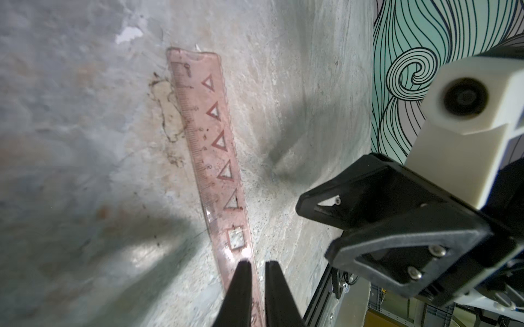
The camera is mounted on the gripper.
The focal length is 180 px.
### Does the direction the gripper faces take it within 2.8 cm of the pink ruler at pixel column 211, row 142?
No

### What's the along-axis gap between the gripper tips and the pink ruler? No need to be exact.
Approximately 4 cm

